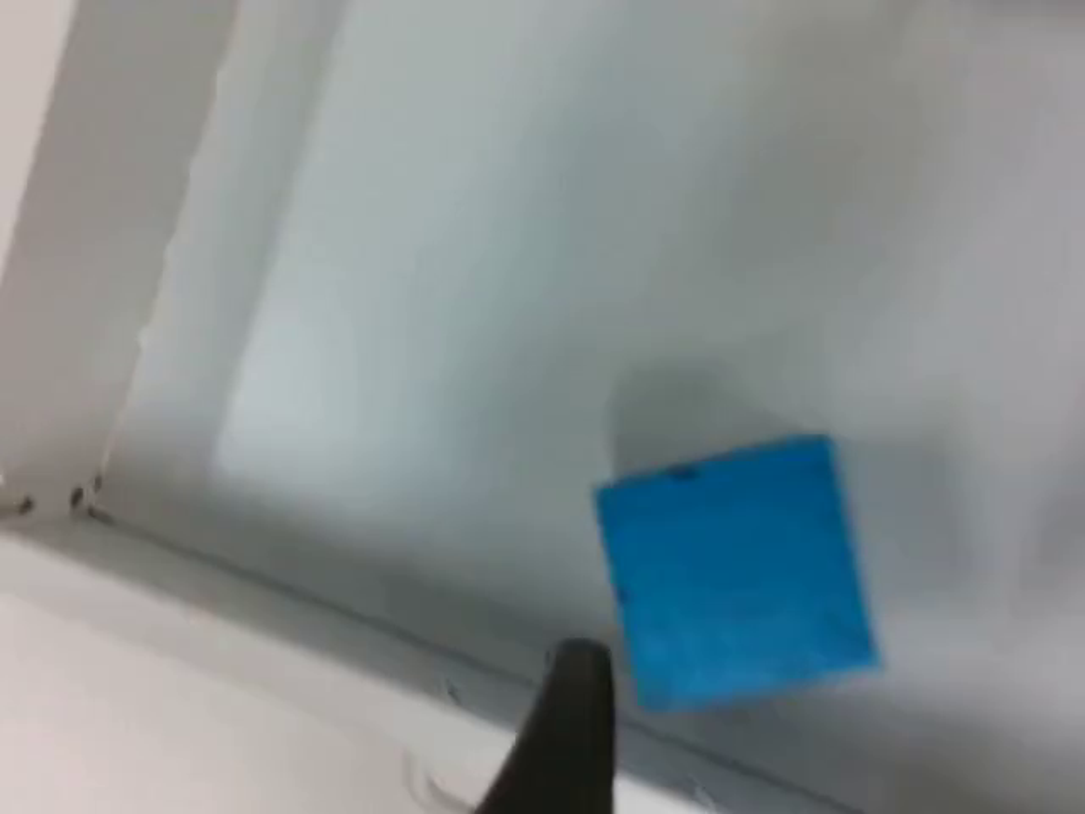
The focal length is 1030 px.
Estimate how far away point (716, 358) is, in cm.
26.5
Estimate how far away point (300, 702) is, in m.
0.235
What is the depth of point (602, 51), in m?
0.271
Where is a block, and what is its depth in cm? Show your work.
Pixel: (738, 568)
Endpoints: (617, 601), (855, 548)
Apparent size = √((855 − 617)² + (601 − 548)²) = 244 px
Actual size ≈ 5.0 cm
Distance from the camera = focal length × actual size ÷ apparent size = 1030 × 5.0 ÷ 244 = 21.1 cm
